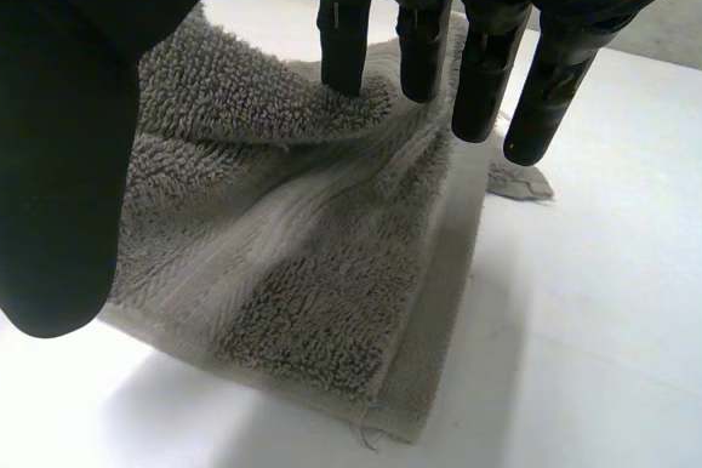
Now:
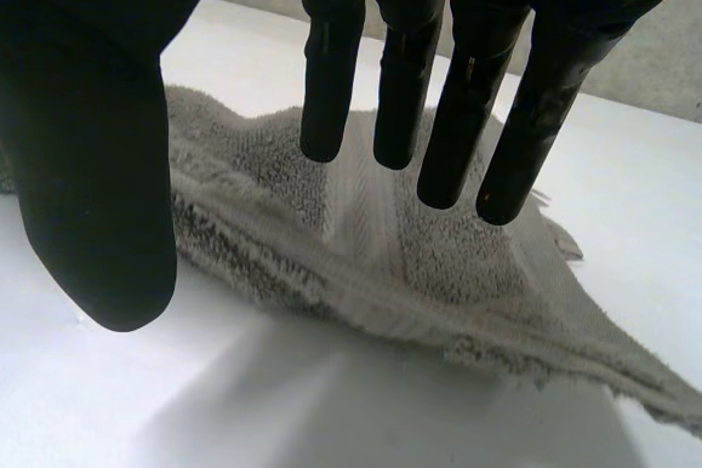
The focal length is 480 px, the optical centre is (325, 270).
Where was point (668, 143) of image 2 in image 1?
[630, 82]
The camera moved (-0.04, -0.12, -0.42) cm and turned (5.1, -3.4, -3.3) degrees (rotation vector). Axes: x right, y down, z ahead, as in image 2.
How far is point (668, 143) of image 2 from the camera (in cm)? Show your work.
Same point in image 1: (630, 82)
Lens distortion: small
With the camera's turn undone = (630, 82) rotated by (-5.1, 3.4, 3.3) degrees = (671, 142)
Shift in x = 671 − 668 = 3 px, too small to triangulate
Depth by eye ≈ 48.6 cm
